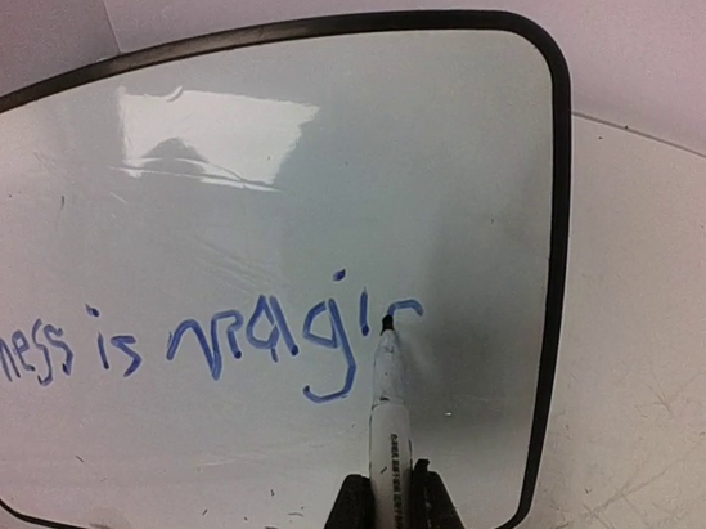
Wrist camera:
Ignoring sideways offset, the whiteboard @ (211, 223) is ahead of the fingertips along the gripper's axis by 4.9 centimetres.
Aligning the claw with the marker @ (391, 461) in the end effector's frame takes 0.2 centimetres left and 1.1 centimetres up.
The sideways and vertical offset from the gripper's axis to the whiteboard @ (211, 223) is 5.2 centimetres left and 4.8 centimetres up.
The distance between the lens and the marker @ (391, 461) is 9.0 centimetres.
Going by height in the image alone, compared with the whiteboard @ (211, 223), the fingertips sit lower.
